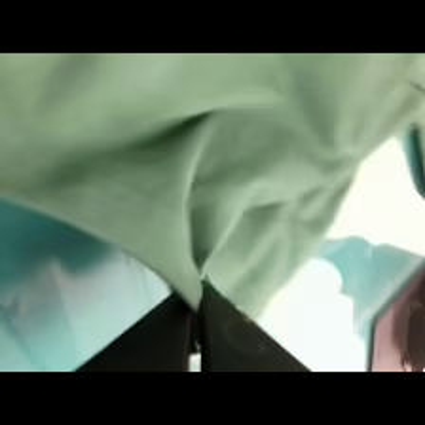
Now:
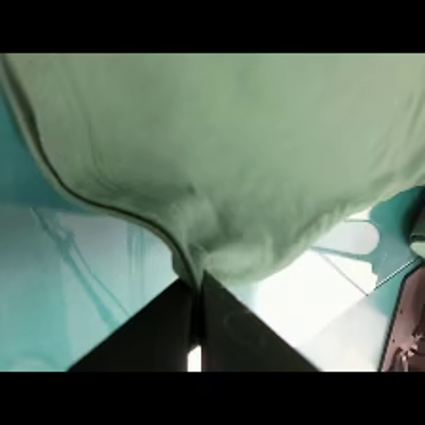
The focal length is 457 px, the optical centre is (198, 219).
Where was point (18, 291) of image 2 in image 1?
out of view
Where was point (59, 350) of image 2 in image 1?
out of view
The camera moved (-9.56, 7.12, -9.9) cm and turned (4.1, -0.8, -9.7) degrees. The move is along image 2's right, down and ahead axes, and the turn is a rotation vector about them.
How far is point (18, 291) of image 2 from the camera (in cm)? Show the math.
Same point in image 1: out of view, so can't triangulate
Depth ~ 21.6 cm
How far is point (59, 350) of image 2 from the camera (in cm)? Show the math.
Same point in image 1: out of view, so can't triangulate
Depth ~ 24.3 cm
